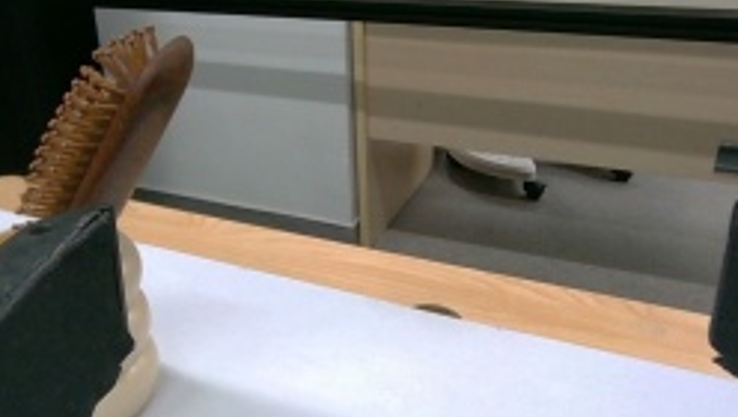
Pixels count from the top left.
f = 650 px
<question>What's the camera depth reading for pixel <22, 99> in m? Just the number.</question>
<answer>1.49</answer>
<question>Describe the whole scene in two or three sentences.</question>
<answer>A brown hairbrush stands upright at the left, behind a dark block-like object and beside a pale, ridged rounded object. They are at a light wood desk with a large white sheet or surface on top. Behind it are office furniture panels, a grey floor and part of a wheeled chair base.</answer>
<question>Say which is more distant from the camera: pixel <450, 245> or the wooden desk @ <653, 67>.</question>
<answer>pixel <450, 245></answer>
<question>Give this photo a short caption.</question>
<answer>Hairbrush at an office desk</answer>
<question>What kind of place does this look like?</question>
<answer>It looks like an office, with desks and a wheeled chair in the background.</answer>
